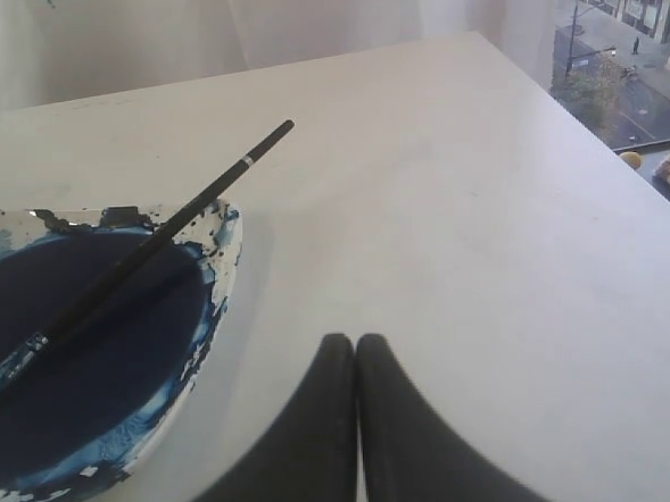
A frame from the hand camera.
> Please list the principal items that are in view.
Table, blue-and-white container, black stick, gripper
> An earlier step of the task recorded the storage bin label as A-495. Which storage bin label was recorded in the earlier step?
A-495
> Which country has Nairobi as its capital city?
Kenya
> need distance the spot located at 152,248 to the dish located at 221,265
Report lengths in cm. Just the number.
5.1
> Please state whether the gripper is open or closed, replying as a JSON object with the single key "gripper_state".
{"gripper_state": "closed"}
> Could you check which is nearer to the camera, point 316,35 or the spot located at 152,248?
spot located at 152,248
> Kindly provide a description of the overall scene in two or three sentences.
A pale, mostly empty tabletop fills much of the view, with a dark gripper in the foreground. On the left, a shallow container with a dark blue interior and a worn white rim holds a slender black stick that rests across its edge. A street scene is visible in the upper right corner, beyond the table.
